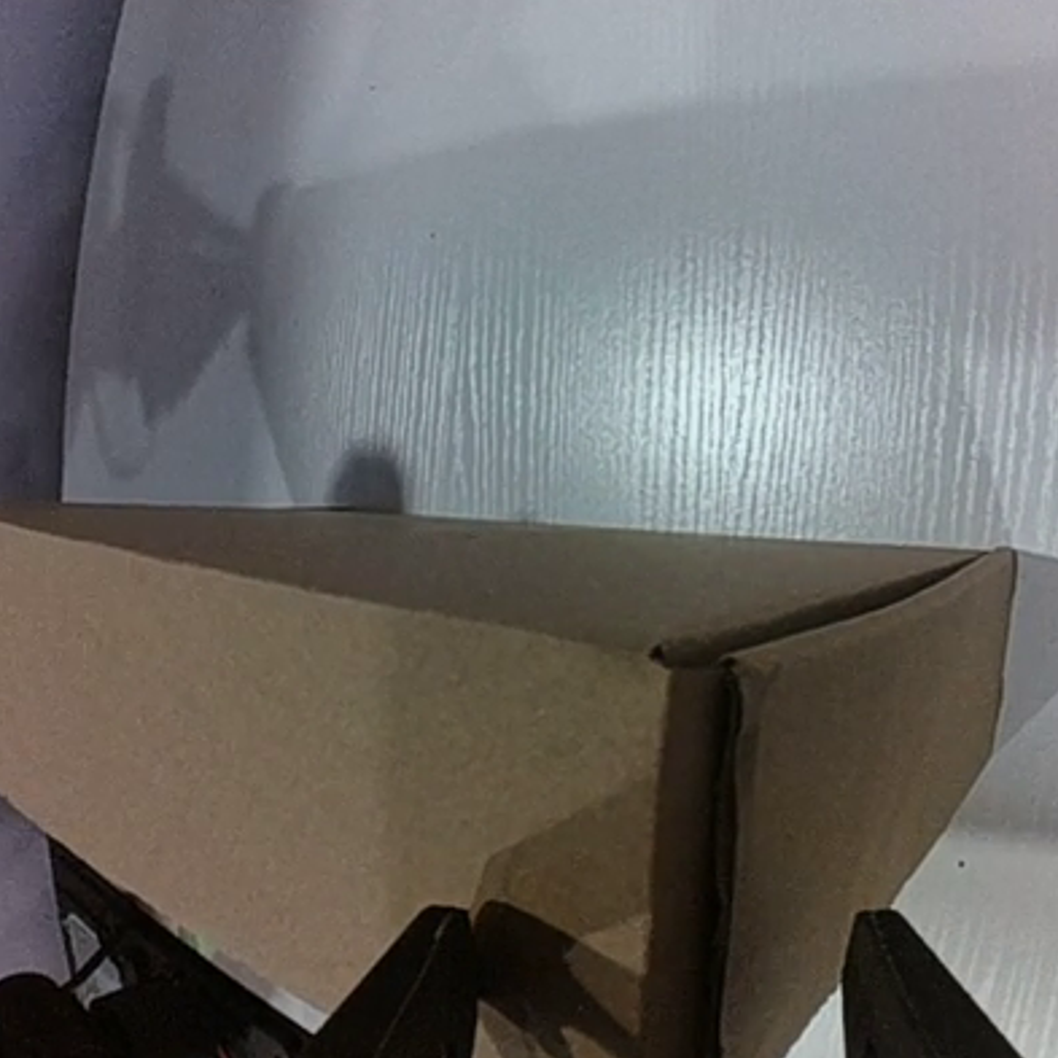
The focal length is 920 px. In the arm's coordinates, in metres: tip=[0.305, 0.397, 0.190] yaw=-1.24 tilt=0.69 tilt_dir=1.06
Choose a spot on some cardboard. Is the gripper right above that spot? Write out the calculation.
Cardboard: pixel (671, 752)
Spot straight below the gripper: (665, 951)
Offset right in the picture ≈ 0.006 m
Offset up in the picture ≈ 0.027 m
Picture right, in the arm's axes = (cos(yaw), sin(yaw)) = (cos(-1.24), sin(-1.24)) = (0.325, -0.946)
Picture up, in the arm's axes = (-sin(yaw), cos(yaw)) = (0.946, 0.325)
Move = offset right × picture right + offset up × picture up = 0.006 × (0.325, -0.946) + 0.027 × (0.946, 0.325) = (0.027, 0.003) m
New position = tip + move = (0.305, 0.397) + (0.027, 0.003) = (0.332, 0.400) m
Length of the move = √(0.027² + 0.003²) = 0.027 m
Lined up (within 0.02 m)? 0.027 ≥ 0.02, so no
